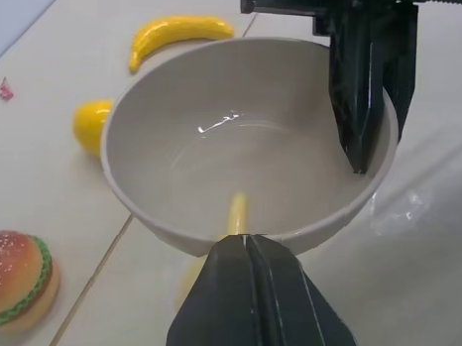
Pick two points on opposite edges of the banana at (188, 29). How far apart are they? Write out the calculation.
Real size ~ 12.5 cm
Endpoints: (131, 51), (221, 18)
Size in pixels = sqrt((221 - 131)**2 + (51 - 18)**2) = 96 px
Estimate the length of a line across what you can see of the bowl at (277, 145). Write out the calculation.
Real size ~ 11.8 cm
Endpoints: (101, 149), (396, 143)
Size in pixels = sqrt((396 - 101)**2 + (149 - 143)**2) = 295 px
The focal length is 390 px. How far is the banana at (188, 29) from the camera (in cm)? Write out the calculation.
Depth = focal length * real size / size in pixels = 390 * 12.5 / 96 = 50.8 cm
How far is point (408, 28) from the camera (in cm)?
16.4
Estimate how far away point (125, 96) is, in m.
0.18
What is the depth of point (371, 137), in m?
0.17
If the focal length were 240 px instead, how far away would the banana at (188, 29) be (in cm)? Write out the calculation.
Depth = focal length * real size / size in pixels = 240 * 12.5 / 96 = 31.2 cm
